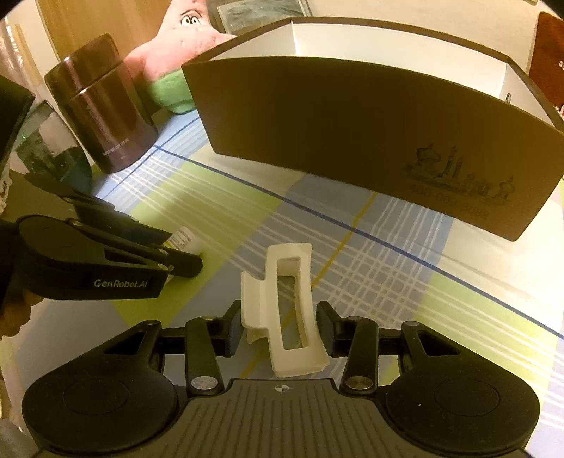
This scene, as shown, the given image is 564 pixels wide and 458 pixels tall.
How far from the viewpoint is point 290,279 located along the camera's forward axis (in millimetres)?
189

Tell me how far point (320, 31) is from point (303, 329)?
415mm

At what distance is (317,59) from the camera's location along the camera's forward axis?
14.6 cm

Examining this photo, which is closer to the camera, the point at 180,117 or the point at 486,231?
the point at 486,231

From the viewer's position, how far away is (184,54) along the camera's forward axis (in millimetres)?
290

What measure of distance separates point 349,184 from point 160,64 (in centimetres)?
32.7

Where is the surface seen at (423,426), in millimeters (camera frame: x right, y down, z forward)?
(30, 38, 39)

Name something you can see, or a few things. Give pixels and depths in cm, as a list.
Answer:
- dark open box (352, 134): 18.8 cm
- dark glossy canister (105, 112): 25.4 cm

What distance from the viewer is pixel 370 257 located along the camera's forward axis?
19.4 cm

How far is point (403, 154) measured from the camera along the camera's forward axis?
0.179 meters

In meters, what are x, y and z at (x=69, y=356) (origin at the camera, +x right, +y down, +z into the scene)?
(-0.202, 0.107, 0.173)

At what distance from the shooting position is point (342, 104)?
0.557 ft

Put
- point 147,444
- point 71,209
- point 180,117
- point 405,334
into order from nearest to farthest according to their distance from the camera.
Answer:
point 147,444 → point 405,334 → point 71,209 → point 180,117

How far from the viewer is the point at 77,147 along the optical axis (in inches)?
10.32

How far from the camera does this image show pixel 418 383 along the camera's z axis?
0.175 feet

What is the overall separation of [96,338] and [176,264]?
11.5 centimetres

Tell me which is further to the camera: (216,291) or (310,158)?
(310,158)

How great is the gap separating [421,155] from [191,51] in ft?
1.106
